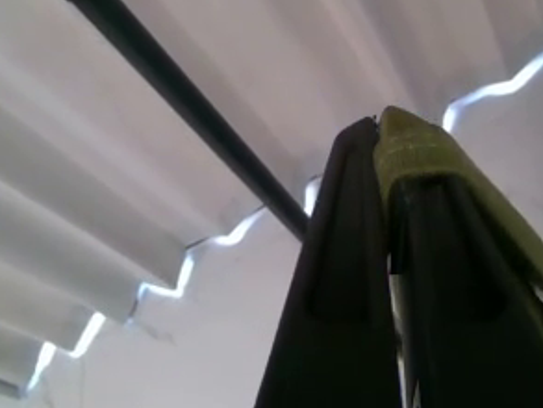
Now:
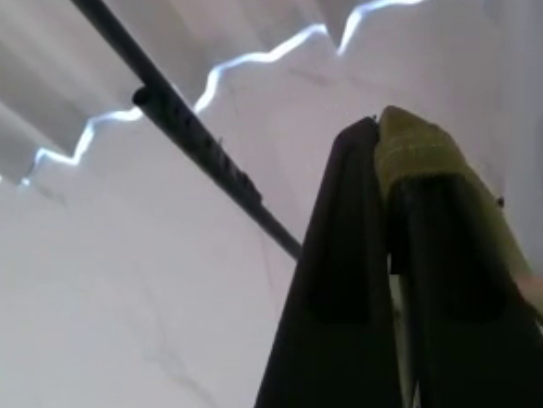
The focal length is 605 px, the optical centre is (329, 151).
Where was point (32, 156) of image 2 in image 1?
[134, 292]
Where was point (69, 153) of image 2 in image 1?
[172, 285]
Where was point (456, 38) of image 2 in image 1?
out of view
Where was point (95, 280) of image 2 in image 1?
out of view
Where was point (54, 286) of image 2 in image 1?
out of view
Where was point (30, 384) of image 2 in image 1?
out of view
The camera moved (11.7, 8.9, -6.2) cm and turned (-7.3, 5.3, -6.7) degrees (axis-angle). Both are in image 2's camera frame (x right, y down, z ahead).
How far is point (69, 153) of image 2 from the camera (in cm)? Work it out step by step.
Same point in image 1: (172, 285)
Lens distortion: small
Corrected for the turn = (172, 285) rotated by (7.3, -5.3, 6.7) degrees = (104, 186)
Disparity in x = 104 - 69 = 35 px
Pixels from centre = 104 - 329 = -225 px
Depth = (focal length * move right - pixels from centre * move ahead) / disparity = (605 * 11.7 - (-225) * (-6.2)) / 35 = (7078.5 - 1395) / 35 = 5683.5 / 35 = 162.4 cm
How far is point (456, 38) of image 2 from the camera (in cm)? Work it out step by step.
Same point in image 1: out of view, so can't triangulate
Depth by eye ≈ 145.8 cm
